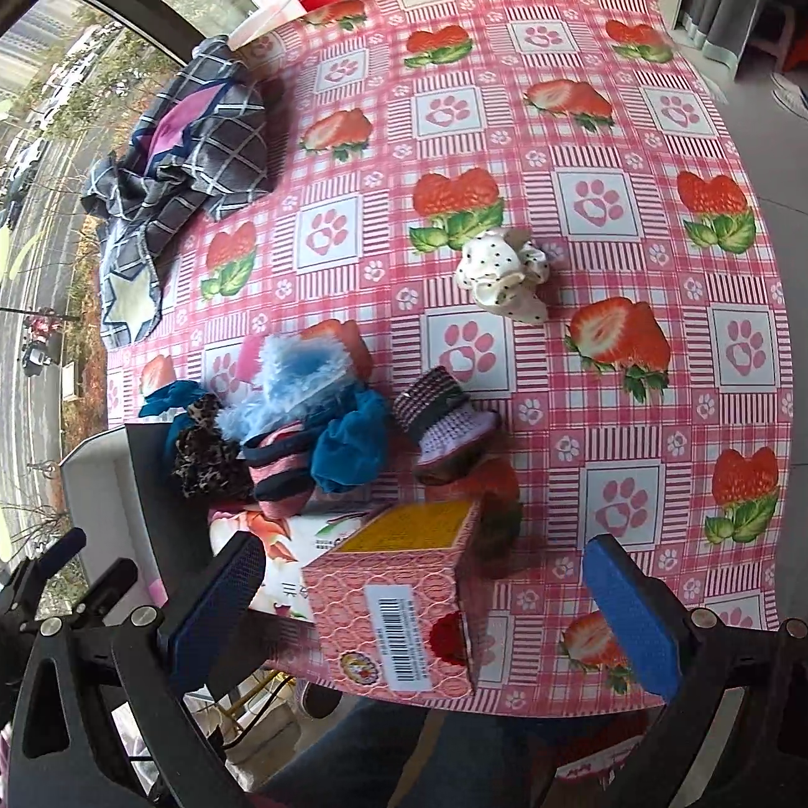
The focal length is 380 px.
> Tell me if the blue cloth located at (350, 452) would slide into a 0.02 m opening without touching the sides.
No.
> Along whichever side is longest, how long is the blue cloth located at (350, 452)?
0.076 m.
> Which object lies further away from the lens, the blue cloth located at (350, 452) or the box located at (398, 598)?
The blue cloth.
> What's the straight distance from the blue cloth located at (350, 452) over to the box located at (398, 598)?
0.128 m.
